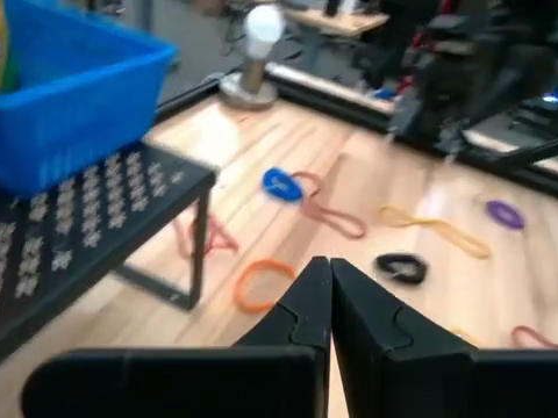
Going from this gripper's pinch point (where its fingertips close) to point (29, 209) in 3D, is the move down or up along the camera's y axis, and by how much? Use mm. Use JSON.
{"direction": "up", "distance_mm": 20}

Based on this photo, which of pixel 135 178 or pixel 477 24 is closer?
pixel 135 178

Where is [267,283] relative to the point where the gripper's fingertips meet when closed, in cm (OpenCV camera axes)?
(-2.5, 4.9, 24.1)

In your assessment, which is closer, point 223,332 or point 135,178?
point 135,178

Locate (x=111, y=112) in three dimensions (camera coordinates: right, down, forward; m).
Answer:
(-0.087, -0.051, 0.200)

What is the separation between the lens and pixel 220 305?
1.053 ft

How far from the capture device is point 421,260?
40.2cm

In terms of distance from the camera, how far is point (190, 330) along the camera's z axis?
0.298m

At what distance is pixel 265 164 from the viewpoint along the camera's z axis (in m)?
0.515

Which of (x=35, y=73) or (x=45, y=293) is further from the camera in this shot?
(x=35, y=73)

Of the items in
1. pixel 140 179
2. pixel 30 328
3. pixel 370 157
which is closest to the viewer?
pixel 30 328

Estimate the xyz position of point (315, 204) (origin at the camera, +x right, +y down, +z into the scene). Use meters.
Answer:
(0.045, -0.005, 0.461)

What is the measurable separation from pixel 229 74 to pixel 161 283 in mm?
488

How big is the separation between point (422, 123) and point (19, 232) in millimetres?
603

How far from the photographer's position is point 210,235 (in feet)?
1.271

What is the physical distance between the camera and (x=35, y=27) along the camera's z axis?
253 millimetres

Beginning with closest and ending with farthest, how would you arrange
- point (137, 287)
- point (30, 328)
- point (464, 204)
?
point (30, 328), point (137, 287), point (464, 204)

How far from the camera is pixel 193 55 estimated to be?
3.244 m

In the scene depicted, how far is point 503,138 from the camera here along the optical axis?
3094mm

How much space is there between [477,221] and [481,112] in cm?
21.3

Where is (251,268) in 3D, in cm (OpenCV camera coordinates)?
(-2.6, 5.7, 36.0)

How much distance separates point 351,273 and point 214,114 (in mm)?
555

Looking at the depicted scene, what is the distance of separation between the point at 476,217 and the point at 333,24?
1.473 m

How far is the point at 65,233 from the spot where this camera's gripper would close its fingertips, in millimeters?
130

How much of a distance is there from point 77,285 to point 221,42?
12.528 feet

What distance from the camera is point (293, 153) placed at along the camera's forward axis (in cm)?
55.3

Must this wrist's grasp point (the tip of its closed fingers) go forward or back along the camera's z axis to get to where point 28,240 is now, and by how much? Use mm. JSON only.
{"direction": "forward", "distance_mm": 58}
